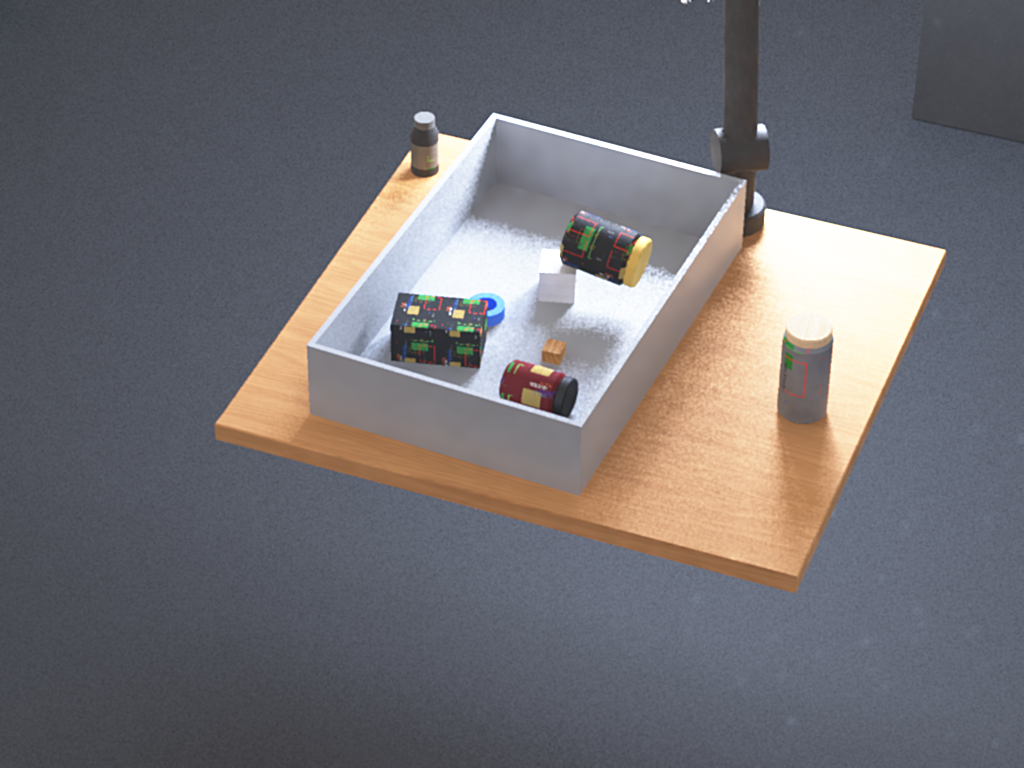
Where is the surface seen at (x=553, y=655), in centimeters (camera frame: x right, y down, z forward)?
(6.6, 43.1, 476.6)

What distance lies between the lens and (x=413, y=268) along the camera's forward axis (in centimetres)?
428.0

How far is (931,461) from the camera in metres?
5.133

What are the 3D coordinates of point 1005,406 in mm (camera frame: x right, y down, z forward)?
(863, 39, 5247)

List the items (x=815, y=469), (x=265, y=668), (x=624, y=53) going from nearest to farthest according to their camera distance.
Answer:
(x=815, y=469) < (x=265, y=668) < (x=624, y=53)

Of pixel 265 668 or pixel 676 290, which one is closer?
pixel 676 290

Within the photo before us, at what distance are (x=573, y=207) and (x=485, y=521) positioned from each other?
29.69 inches

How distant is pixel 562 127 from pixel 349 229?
527 mm

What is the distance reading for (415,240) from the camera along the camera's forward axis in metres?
4.257

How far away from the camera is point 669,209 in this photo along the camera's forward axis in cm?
439.0

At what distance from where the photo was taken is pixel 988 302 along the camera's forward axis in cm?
547.4

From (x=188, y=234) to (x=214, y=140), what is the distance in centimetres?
30.6

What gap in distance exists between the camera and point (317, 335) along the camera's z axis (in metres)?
4.028

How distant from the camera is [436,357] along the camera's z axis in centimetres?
415.7

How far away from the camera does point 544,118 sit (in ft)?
19.407

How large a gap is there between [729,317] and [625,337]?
0.158m

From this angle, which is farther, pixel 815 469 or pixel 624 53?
pixel 624 53
